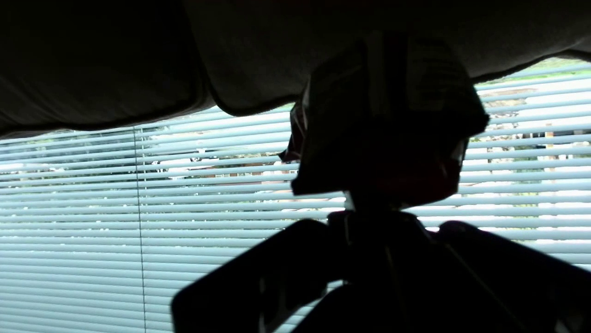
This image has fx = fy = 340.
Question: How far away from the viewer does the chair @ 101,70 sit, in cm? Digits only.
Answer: 34.7

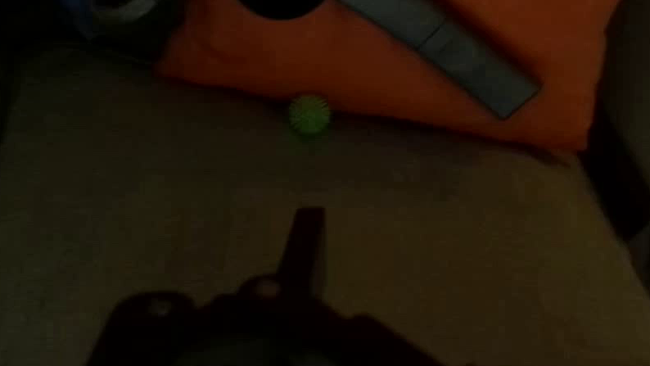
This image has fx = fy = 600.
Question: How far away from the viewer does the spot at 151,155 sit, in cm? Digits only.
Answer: 49.5

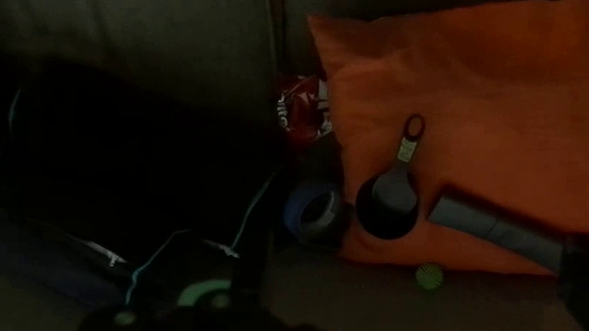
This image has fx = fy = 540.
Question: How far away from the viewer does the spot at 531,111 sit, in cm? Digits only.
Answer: 59.8

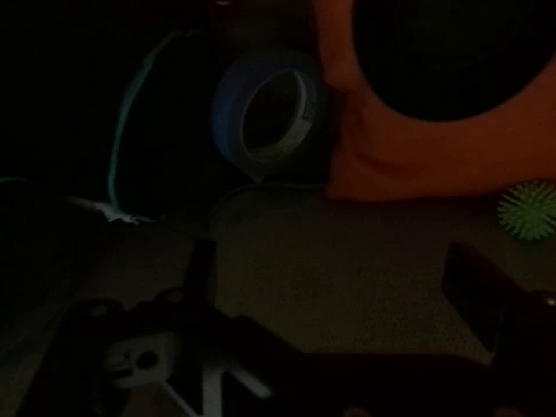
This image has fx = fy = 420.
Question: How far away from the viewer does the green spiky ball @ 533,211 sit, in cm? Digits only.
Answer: 28.1

